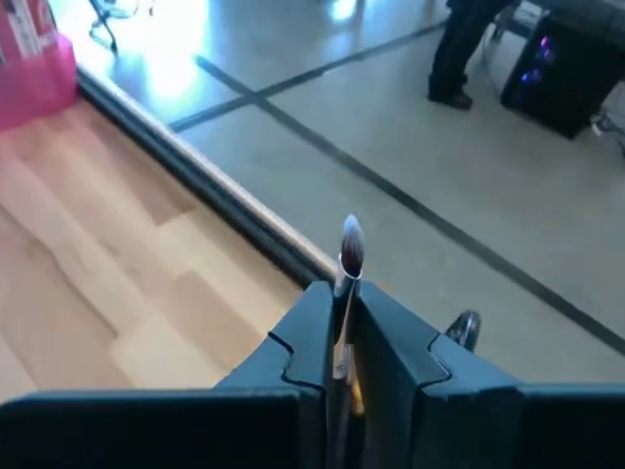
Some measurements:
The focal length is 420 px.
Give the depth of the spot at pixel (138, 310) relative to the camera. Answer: 31.5 centimeters
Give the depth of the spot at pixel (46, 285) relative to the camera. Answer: 31.6 centimeters
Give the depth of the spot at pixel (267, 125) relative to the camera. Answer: 190.0 centimeters
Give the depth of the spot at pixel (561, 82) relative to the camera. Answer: 212.2 centimeters
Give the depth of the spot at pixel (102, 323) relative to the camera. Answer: 30.3 centimeters
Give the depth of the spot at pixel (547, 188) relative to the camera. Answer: 191.5 centimeters
